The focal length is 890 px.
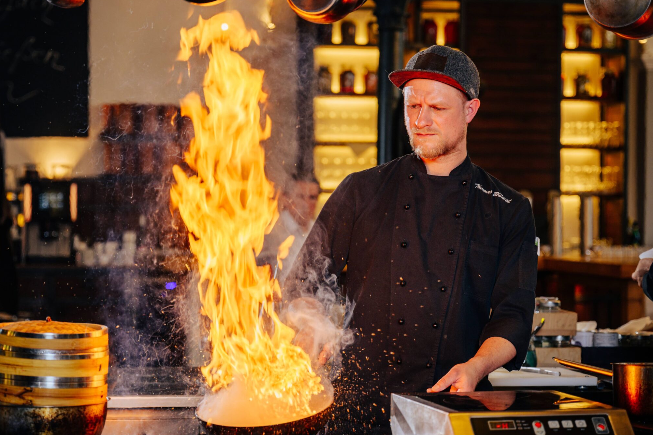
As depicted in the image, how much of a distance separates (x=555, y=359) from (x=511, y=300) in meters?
0.33

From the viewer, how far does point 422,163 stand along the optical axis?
253cm

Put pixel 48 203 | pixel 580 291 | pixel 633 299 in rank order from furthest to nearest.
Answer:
pixel 580 291 > pixel 633 299 > pixel 48 203

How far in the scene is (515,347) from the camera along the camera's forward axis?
7.13 feet

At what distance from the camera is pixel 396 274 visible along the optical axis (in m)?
2.42

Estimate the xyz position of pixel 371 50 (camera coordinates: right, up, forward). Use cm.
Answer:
(40, 146, 776)

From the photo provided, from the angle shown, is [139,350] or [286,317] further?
[139,350]

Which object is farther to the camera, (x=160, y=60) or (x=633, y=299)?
(x=633, y=299)

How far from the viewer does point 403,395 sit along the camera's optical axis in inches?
69.2

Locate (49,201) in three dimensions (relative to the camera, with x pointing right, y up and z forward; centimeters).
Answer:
(-118, 7, 377)

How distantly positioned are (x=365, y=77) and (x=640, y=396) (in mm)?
6147

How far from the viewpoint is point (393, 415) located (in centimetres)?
178

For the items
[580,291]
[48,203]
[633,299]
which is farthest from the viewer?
[580,291]

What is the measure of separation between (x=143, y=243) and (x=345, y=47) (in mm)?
4977

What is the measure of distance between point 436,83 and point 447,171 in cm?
27

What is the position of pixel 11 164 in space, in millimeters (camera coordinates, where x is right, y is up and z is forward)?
(-1497, 252, 4208)

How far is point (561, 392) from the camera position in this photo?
7.52 ft

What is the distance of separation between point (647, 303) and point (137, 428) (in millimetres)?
5698

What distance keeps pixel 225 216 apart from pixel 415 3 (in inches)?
233

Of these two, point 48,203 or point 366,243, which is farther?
point 48,203

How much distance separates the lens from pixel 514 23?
8291 millimetres

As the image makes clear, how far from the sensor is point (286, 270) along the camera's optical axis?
329 cm

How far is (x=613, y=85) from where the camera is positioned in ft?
27.6
